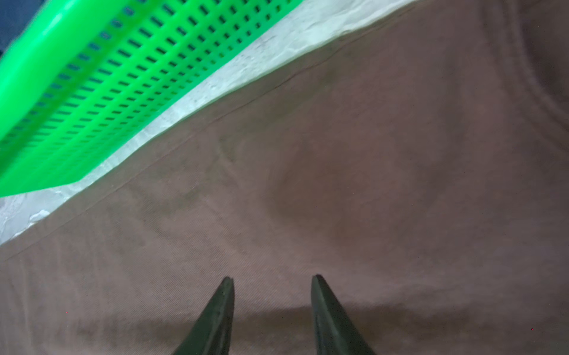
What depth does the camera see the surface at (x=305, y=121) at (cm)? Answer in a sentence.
It's 13.2 centimeters away.
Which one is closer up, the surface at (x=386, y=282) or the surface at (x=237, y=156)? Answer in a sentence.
The nearer one is the surface at (x=386, y=282).
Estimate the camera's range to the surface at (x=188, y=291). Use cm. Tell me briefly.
Depth: 16.1 centimeters.
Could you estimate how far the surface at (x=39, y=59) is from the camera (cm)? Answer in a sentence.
Its depth is about 6.5 centimeters.
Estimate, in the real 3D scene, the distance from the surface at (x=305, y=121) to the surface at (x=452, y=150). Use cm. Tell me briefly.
Straight line: 8.1 centimeters.
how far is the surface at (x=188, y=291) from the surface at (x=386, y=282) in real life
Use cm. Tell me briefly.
~14.5 centimeters
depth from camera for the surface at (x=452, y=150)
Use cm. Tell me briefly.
10.6 centimeters from the camera.
